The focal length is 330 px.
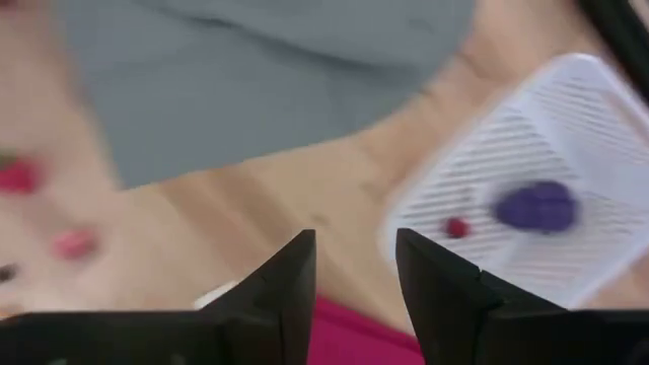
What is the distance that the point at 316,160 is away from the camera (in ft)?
1.03

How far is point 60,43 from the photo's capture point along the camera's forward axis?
302 millimetres

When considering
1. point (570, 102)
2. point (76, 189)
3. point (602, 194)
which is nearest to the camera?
point (570, 102)

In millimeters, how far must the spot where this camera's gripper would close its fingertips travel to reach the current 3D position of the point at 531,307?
58

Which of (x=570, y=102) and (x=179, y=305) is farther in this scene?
(x=179, y=305)

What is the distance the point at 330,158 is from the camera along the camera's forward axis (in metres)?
0.31

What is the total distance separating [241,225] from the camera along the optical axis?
32.8 centimetres

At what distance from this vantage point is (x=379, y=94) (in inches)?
11.44

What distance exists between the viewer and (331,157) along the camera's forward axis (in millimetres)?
314

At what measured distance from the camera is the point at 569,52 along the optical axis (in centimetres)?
29.1

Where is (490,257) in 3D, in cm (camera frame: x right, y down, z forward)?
(16.4, 7.2, 32.4)

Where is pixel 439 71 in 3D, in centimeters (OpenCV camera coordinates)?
(10.2, -10.1, 29.2)

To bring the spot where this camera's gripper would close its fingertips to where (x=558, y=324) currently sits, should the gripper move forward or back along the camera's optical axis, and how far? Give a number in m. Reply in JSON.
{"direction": "back", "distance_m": 0.068}

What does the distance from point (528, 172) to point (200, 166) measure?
314 millimetres

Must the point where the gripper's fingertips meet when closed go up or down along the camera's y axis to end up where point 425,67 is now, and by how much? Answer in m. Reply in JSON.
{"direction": "up", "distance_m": 0.114}

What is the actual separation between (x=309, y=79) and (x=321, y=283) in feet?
0.66

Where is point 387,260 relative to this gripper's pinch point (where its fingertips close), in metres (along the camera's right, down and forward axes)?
(0.052, 0.058, 0.221)

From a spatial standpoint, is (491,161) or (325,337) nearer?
(491,161)

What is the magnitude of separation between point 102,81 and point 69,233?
160mm

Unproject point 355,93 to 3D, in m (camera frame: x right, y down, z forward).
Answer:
(0.027, -0.081, 0.296)

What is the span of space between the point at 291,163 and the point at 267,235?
77 millimetres

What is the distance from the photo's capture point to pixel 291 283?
2.68 inches

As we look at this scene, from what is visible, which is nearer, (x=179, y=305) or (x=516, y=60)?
(x=516, y=60)

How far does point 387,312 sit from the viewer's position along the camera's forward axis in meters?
0.34

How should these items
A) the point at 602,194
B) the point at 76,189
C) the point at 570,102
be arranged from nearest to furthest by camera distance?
the point at 570,102 < the point at 602,194 < the point at 76,189

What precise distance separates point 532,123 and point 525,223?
3.69 inches

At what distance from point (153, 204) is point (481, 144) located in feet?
1.06
